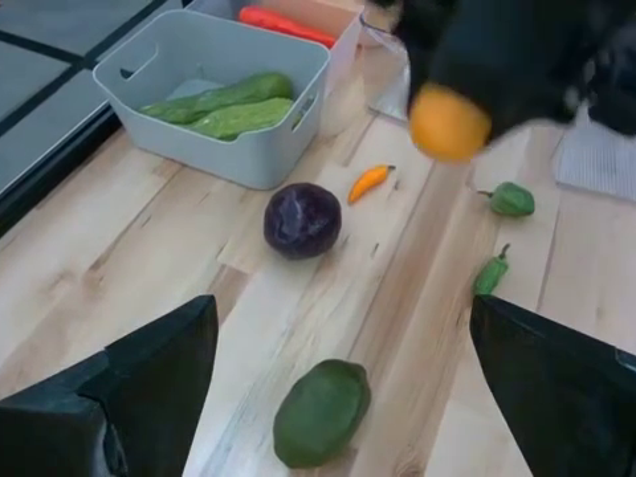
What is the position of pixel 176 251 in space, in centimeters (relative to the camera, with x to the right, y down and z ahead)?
(-12.5, 1.1, 37.4)

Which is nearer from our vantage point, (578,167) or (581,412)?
(581,412)

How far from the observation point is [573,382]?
0.238 feet

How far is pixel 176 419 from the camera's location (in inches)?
3.19

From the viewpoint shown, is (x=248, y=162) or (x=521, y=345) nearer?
(x=521, y=345)

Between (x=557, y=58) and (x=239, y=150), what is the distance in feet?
0.815

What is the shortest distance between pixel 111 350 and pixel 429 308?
30.3cm

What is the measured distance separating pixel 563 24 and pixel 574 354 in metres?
0.174

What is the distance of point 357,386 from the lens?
0.273m

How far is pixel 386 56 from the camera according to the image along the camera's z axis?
1.776 ft

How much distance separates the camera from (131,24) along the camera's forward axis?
2.126m

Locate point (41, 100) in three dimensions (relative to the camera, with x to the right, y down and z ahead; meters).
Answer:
(-1.187, -0.594, 1.794)

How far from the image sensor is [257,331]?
333 mm

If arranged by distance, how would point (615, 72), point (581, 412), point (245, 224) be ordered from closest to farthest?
point (581, 412)
point (615, 72)
point (245, 224)

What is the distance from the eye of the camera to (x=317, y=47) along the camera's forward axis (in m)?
0.416

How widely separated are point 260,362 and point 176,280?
0.102m

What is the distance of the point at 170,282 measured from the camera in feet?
1.167

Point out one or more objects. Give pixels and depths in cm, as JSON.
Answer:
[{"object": "purple round", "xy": [301, 217], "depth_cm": 33.2}, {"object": "small orange pepper", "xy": [371, 179], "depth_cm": 41.0}]
